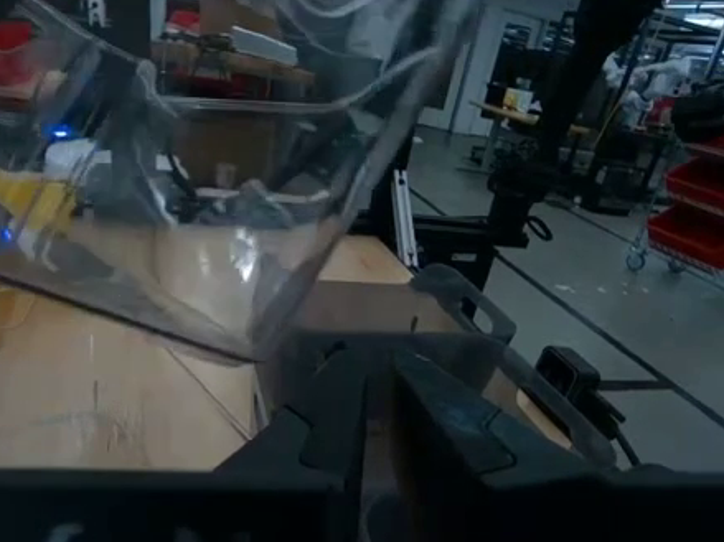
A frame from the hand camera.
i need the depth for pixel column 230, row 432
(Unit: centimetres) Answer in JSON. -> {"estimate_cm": 38.4}
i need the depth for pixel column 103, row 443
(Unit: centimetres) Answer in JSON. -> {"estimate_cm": 34.8}
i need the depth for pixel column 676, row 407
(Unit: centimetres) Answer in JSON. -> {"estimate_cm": 209.6}
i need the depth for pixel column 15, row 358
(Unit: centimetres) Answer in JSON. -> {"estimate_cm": 40.7}
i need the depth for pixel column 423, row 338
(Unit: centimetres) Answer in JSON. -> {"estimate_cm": 41.0}
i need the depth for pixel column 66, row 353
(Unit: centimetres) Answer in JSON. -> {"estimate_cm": 42.6}
